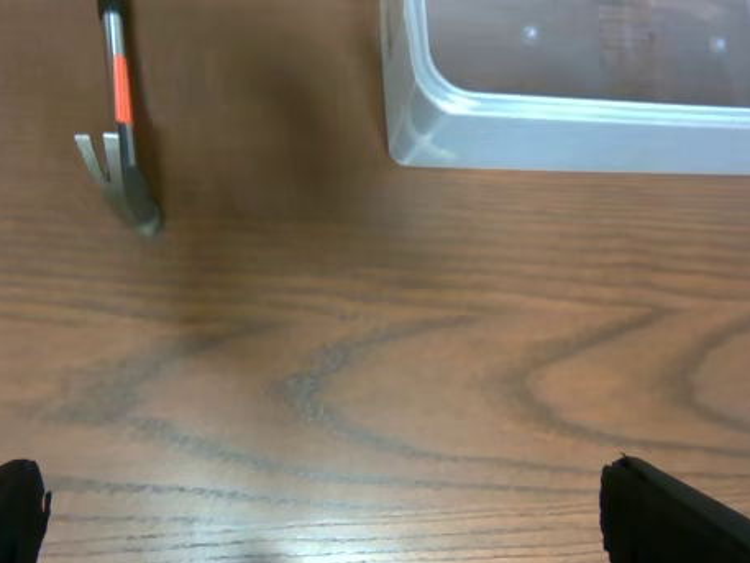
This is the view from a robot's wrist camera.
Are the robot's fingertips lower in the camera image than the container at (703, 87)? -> Yes.
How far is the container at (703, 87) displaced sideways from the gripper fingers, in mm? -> Roughly 215 millimetres to the right.
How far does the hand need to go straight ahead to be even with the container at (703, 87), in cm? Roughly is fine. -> Close to 27 centimetres.
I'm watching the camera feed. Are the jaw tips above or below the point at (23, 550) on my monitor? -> The jaw tips appear above the point at (23, 550) in the 2D image.
